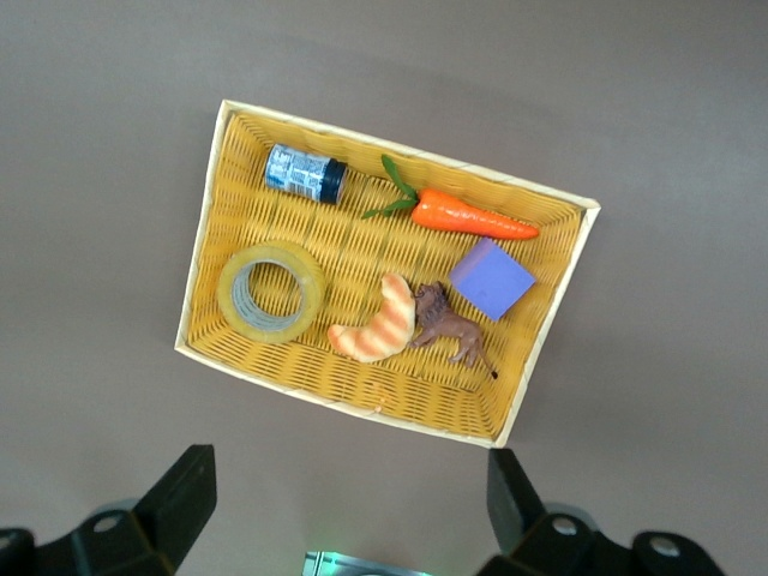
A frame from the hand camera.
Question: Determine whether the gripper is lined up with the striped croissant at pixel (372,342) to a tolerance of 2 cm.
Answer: nope

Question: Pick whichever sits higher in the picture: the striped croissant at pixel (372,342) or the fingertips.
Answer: the striped croissant at pixel (372,342)

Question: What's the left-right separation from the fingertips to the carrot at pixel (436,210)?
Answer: right: 6.6 cm

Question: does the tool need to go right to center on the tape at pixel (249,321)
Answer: nope

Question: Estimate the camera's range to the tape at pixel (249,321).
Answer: 52.0 cm

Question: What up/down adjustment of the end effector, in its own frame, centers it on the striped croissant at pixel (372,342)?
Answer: down: 4.3 cm

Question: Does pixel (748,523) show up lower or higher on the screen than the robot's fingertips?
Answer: lower

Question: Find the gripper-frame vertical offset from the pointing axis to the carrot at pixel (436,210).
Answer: up: 10.5 cm

